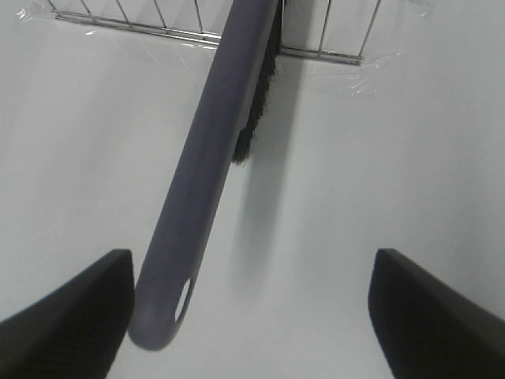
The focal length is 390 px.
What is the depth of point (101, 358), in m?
0.097
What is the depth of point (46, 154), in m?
0.353
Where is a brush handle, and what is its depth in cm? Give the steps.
Position in the image: (177, 245)
Opposite edges: (178, 163), (225, 178)
Apparent span = sqrt((225 - 178)^2 + (178 - 163)^2) = 49 px
Physical span ≈ 2.8 cm
Distance = focal length * physical span / apparent span = 390 * 2.8 / 49 = 22.3 cm
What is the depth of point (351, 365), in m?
0.312
